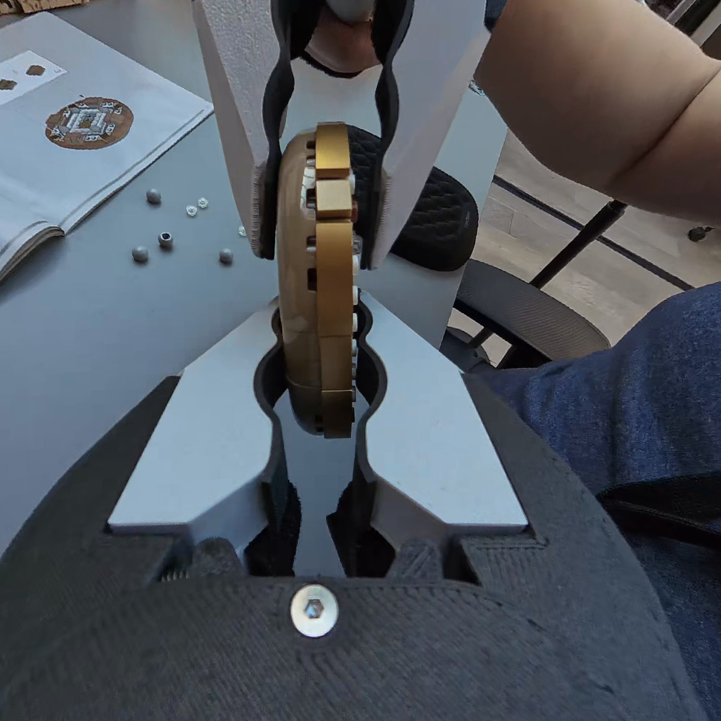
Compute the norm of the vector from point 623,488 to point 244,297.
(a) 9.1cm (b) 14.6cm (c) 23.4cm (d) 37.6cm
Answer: (c) 23.4cm
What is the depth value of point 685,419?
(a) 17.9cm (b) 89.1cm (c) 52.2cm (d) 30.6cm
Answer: (a) 17.9cm
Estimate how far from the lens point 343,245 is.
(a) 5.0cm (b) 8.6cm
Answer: (b) 8.6cm
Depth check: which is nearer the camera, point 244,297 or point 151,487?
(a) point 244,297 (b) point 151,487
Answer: (b) point 151,487
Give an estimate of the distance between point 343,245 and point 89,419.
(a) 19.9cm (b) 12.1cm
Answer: (a) 19.9cm
